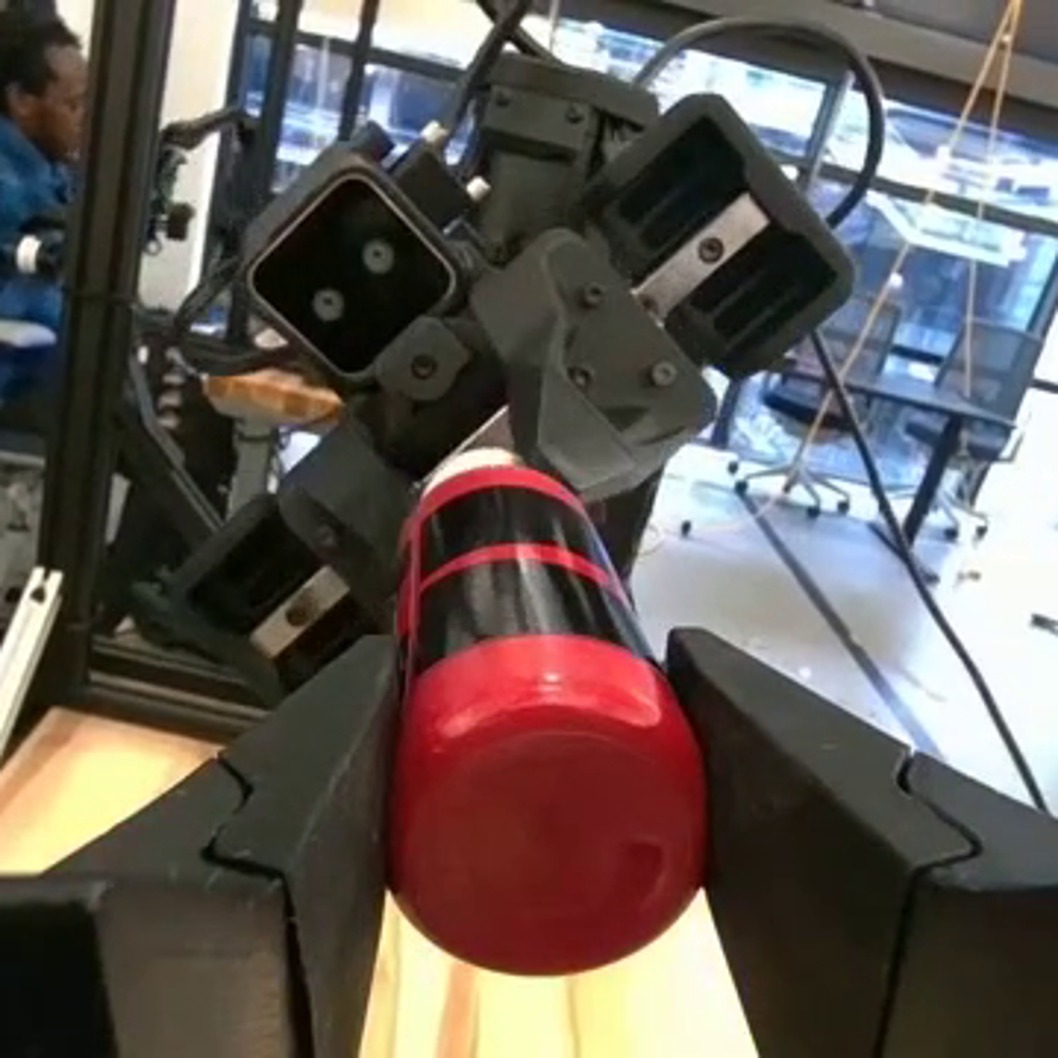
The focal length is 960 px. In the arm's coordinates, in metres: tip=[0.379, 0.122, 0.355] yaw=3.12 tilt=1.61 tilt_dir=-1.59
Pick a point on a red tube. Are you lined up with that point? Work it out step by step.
Red tube: pixel (548, 821)
Where the gripper would land if it went straight down: (556, 684)
Gap right in the image ≈ -0.003 m
Gap up in the image ≈ -0.022 m
Image right, in the arm's axes = (cos(yaw), sin(yaw)) = (cos(3.12), sin(3.12)) = (-1.000, 0.022)
Image up, in the arm's axes = (-sin(yaw), cos(yaw)) = (-0.022, -1.000)
Move = gap right × image right + gap up × image up = -0.003 × (-1.000, 0.022) + (-0.022) × (-0.022, -1.000) = (0.003, 0.022) m
Target = tip + move = (0.379, 0.122) + (0.003, 0.022) = (0.382, 0.144) m
Distance to move = √(0.003² + 0.022²) = 0.022 m
Lined up (within 0.02 m)? 0.022 ≥ 0.02, so no
